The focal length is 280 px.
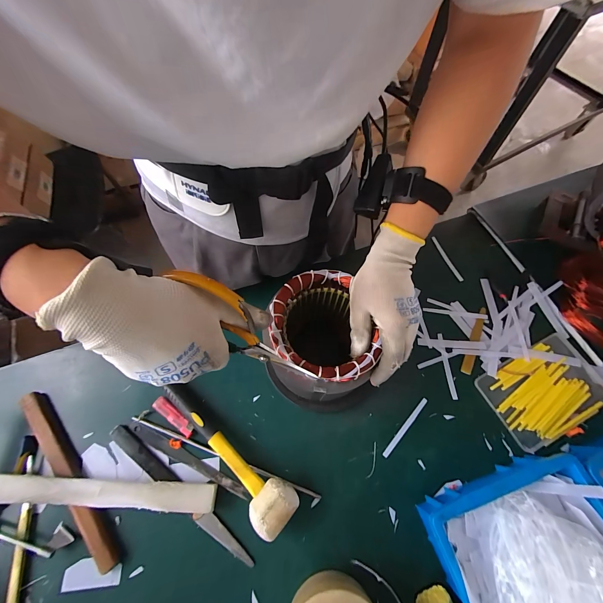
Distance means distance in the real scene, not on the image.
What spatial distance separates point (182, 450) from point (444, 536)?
35.8 cm

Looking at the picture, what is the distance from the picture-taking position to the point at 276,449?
415 millimetres

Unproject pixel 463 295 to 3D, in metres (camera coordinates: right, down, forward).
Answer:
(0.305, -0.012, 0.519)

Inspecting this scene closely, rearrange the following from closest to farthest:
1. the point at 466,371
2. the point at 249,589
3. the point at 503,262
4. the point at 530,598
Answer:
the point at 530,598
the point at 249,589
the point at 466,371
the point at 503,262

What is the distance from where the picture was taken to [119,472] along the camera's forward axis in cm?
40.4

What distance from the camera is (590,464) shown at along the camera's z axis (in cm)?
33.8

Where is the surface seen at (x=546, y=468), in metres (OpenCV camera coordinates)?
(0.302, 0.205, 0.339)

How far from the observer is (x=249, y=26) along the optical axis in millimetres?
146

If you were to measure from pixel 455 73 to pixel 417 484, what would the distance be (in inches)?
19.60

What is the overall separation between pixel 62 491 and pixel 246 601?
278 millimetres

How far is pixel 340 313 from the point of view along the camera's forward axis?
420mm

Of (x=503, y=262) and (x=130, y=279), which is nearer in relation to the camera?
(x=130, y=279)

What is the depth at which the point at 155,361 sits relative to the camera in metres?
0.195

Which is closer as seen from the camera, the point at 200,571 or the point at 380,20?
the point at 380,20

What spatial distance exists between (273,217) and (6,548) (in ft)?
1.887

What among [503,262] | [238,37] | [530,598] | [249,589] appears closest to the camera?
[238,37]

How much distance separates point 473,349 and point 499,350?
0.135 ft

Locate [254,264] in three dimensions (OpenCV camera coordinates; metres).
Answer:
(-0.070, -0.055, 0.413)

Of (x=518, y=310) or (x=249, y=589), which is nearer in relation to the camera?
(x=249, y=589)

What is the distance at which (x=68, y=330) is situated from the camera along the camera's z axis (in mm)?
169

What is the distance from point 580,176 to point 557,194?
4.9 centimetres

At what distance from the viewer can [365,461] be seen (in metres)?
0.408

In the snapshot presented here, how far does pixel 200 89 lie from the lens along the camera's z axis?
0.184m
